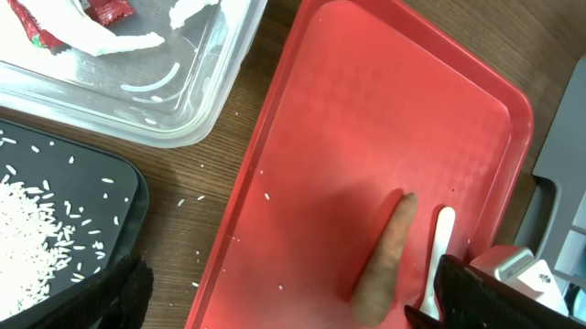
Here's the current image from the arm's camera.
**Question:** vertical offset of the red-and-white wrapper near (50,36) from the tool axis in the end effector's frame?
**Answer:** Up: 6.5 centimetres.

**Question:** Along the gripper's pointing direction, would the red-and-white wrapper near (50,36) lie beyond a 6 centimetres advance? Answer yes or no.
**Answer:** Yes.

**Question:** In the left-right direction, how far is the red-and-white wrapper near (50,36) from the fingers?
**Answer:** Left: 13.0 centimetres.

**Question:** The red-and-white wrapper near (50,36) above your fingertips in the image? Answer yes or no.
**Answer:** Yes.

